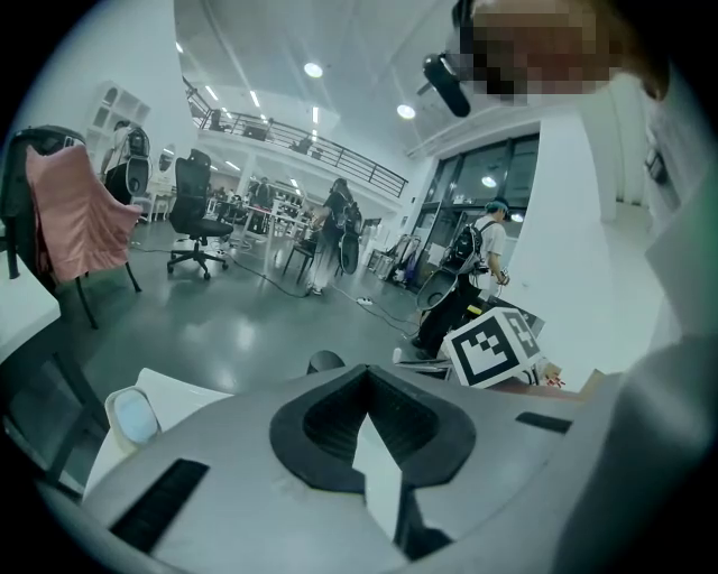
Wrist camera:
Along the optical axis, the spot at (410, 141) lies beyond the spot at (426, 339) by 3.22 m.
The difference in camera distance, the spot at (414, 137) minus the spot at (220, 383), is 3.94 m.
The spot at (314, 298) appears at a camera distance of 1.91 m.
